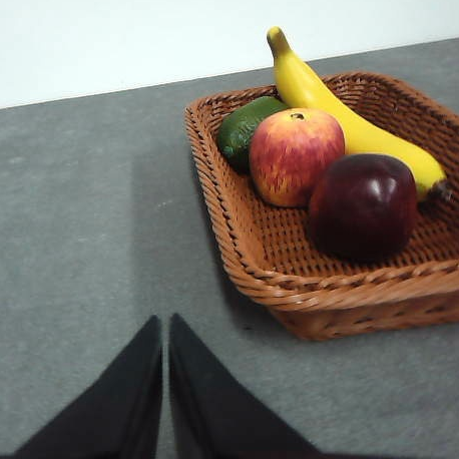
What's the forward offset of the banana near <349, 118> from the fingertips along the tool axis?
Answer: 26.9 cm.
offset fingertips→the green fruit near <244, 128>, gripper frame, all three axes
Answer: Right: 6.4 cm / up: 0.8 cm / forward: 28.0 cm.
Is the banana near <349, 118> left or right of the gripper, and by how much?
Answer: Right: 14.7 cm.
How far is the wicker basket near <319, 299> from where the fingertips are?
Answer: 10.6 cm.
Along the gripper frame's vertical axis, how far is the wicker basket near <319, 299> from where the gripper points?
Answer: Down: 3.4 cm.
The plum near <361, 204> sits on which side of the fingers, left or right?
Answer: Right.
